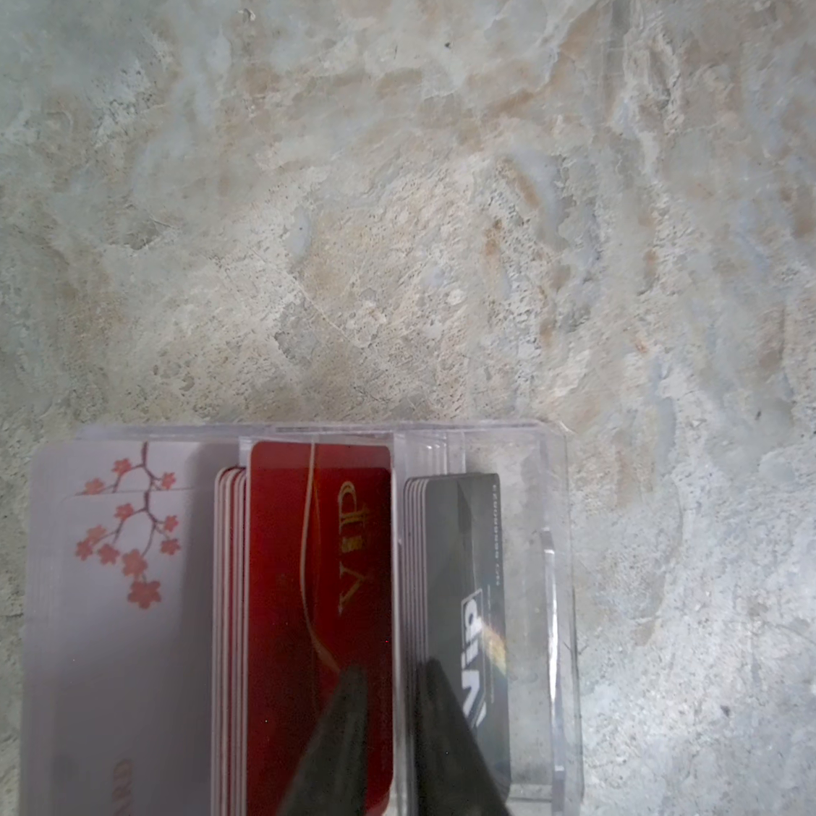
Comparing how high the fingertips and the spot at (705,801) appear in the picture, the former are higher.
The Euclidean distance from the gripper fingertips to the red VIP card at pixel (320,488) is 3.9 cm.
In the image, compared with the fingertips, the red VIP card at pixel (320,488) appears higher.
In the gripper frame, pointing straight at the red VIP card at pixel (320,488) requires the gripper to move up.
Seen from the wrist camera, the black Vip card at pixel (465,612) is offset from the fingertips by 2.0 cm to the right.
